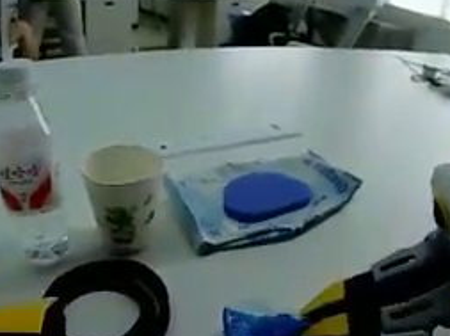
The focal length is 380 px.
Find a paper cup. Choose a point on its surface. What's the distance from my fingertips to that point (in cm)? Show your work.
Where the fingertips would meet: pixel (239, 289), depth ≈ 12.4 cm
Paper cup: pixel (125, 168), depth ≈ 33.4 cm
Forward = object depth - fingertip depth = 33.4 - 12.4 = 21.0 cm
Right of the fingertips ≈ -10.9 cm
Down from the fingertips ≈ -2.8 cm
Total distance = sqrt(forward^2 + right^2 + down^2) = sqrt(21.0^2 + (-10.9)^2 + (-2.8)^2) = 23.8 cm
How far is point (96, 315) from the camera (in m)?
0.254
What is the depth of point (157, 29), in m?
4.618
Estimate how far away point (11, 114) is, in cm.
23.6
